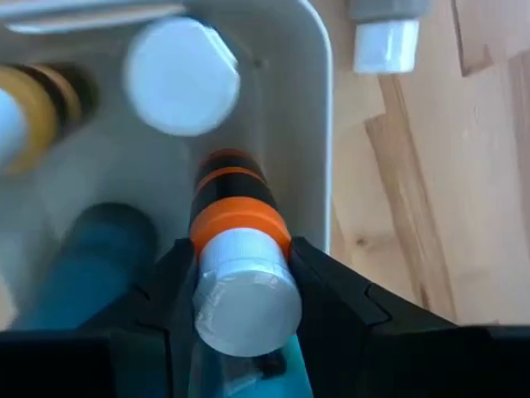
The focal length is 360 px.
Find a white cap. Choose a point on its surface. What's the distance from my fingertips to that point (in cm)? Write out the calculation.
Where the fingertips would meet: pixel (249, 257), depth ≈ 10.9 cm
White cap: pixel (180, 79), depth ≈ 8.7 cm
Forward = object depth - fingertip depth = 8.7 - 10.9 = -2.2 cm
Right of the fingertips ≈ -1.9 cm
Down from the fingertips ≈ -4.7 cm
Total distance = sqrt(forward^2 + right^2 + down^2) = sqrt((-2.2)^2 + (-1.9)^2 + (-4.7)^2) = 5.5 cm
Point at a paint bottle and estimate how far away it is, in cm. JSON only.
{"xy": [246, 296], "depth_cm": 8.3}
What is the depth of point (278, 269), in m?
0.09
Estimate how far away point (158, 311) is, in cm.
6.4
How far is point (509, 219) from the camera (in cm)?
22.8
